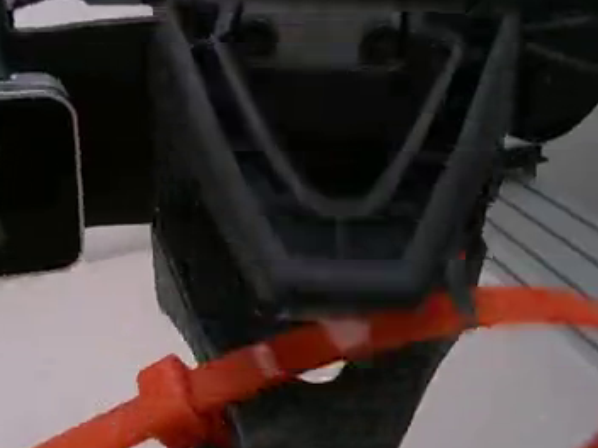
> For this image, determine the depth of the spot at <19, 212>.
126 mm
> Determine whether the spot at <332, 106> is positioned farther from the camera than the spot at <269, 214>.
Yes
> Give me the direct distance from the spot at <269, 214> to the spot at <19, 212>.
75 mm
> How far does the spot at <78, 285> lie from the point of view of this shot?
847 mm
